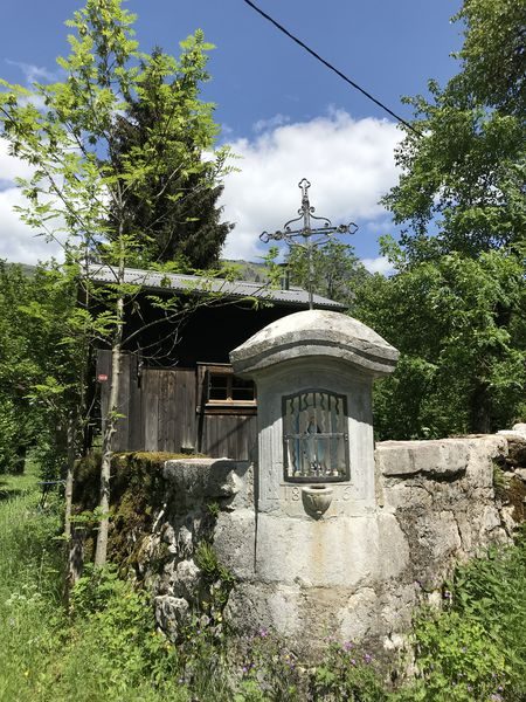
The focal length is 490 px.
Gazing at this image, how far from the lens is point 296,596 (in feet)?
11.0

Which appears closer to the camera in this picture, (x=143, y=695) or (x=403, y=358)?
(x=143, y=695)

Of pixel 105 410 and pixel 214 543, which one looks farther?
pixel 105 410

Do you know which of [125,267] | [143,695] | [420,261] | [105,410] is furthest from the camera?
[420,261]

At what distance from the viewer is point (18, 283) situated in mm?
16641

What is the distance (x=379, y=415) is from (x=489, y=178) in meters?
5.49

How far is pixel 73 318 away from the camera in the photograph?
4.51 metres

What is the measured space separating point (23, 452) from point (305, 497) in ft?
85.9

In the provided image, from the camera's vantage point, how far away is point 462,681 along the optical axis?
323 centimetres

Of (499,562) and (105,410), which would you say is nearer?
(499,562)

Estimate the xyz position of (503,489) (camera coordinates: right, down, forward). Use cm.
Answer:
(242, 140, 496)

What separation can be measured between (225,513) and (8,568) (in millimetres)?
3444

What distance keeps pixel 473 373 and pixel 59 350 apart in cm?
703

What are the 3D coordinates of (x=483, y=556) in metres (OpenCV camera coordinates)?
(1.97, 1.84, 4.41)

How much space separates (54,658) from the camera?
382cm

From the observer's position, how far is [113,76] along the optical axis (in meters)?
4.99

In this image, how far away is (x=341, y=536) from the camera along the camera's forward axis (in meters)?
3.39

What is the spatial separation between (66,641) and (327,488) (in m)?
2.64

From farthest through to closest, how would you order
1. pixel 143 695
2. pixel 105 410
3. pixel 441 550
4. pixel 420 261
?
pixel 420 261 > pixel 105 410 > pixel 441 550 > pixel 143 695

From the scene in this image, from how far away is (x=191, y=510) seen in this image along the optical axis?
13.7 ft

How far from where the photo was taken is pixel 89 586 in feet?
14.4

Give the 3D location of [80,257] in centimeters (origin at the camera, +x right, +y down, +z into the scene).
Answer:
(-185, -94, 499)

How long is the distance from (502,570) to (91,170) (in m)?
4.97
